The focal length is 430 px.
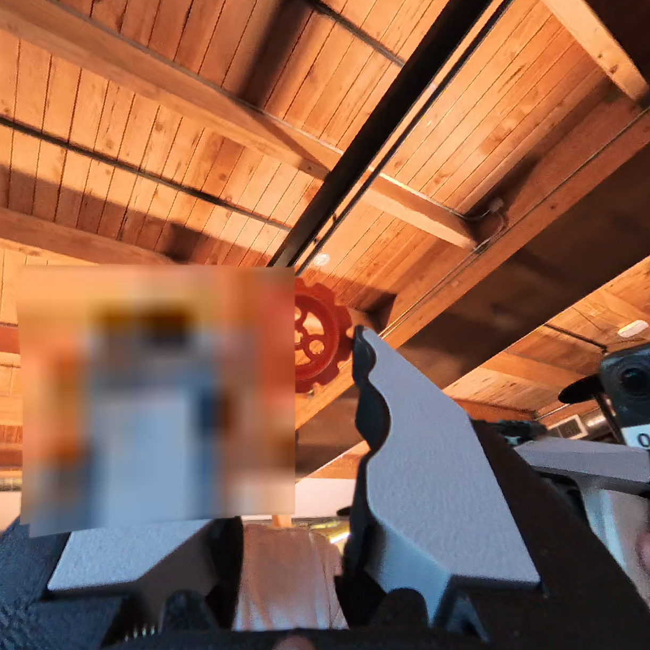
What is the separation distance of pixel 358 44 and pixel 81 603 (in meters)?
2.82

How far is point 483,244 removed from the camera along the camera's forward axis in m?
3.50

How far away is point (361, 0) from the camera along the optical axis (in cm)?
228.6

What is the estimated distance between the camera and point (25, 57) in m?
2.12

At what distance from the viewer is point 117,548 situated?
0.06m

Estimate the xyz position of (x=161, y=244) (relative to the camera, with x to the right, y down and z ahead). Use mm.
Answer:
(-1208, -563, 3132)

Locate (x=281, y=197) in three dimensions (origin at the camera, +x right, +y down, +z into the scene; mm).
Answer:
(-315, -854, 3058)

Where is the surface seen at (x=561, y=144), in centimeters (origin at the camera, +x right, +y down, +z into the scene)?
(162.3, -121.7, 321.3)

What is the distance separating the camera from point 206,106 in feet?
7.30

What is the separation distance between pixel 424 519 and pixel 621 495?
167 millimetres

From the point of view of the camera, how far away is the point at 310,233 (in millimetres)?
2782

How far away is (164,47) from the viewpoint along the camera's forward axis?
2.23 meters

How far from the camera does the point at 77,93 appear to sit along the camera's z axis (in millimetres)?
2277

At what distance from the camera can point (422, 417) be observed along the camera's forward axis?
94mm
